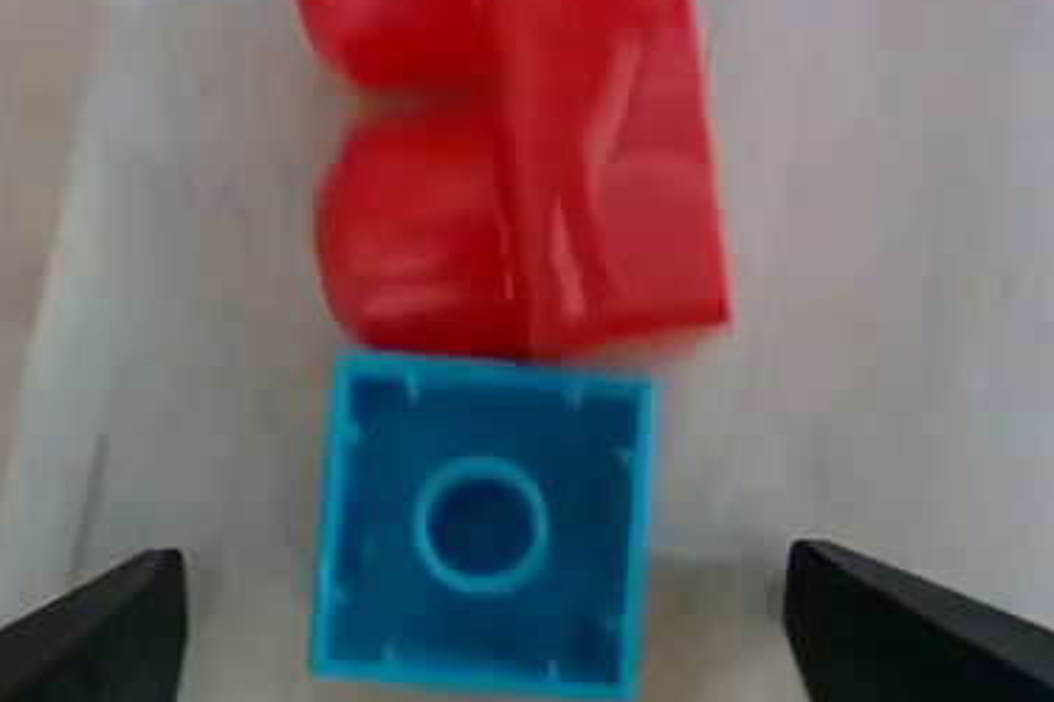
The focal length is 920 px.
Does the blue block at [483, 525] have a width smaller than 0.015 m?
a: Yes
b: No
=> b
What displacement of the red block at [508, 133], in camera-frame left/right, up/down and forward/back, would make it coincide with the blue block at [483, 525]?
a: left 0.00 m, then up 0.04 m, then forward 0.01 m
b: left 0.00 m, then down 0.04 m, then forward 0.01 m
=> b
